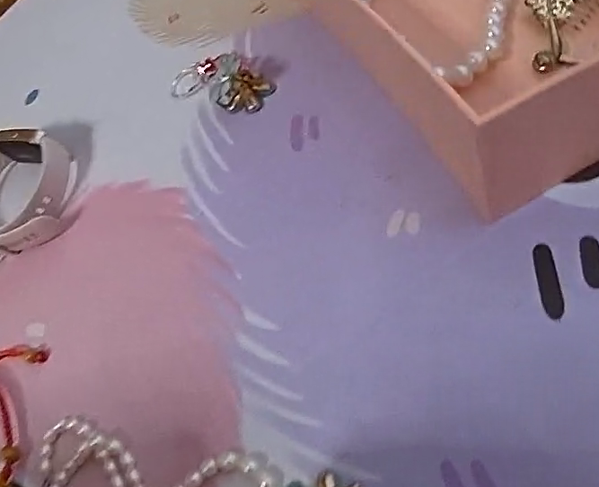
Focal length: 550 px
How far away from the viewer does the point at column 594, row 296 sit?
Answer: 13.7 centimetres
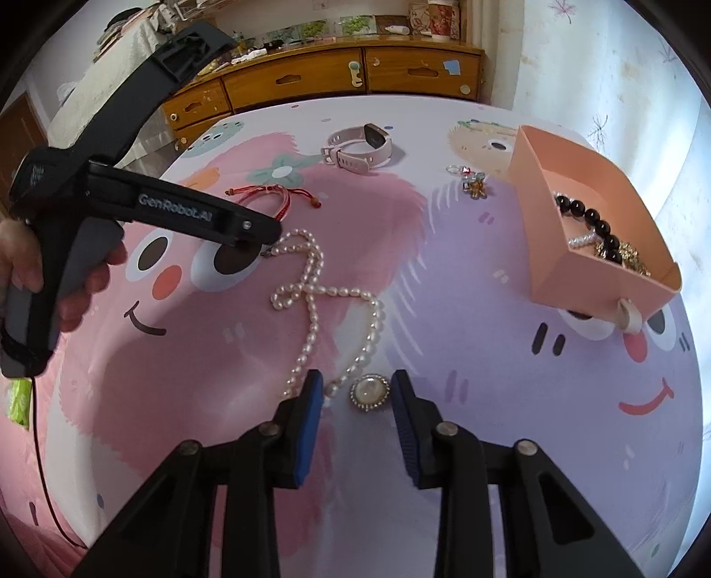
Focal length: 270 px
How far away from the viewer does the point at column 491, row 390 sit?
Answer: 12.2 centimetres
